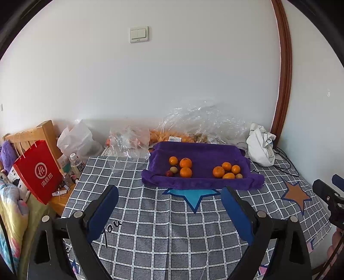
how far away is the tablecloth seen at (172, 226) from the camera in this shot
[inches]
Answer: 11.0 in
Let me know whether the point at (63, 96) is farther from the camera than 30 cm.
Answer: yes
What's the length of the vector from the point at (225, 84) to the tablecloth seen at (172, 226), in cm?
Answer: 63.0 cm
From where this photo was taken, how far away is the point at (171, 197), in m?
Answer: 0.359 m
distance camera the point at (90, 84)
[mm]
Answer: 540 mm
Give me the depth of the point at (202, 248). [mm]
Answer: 233 mm
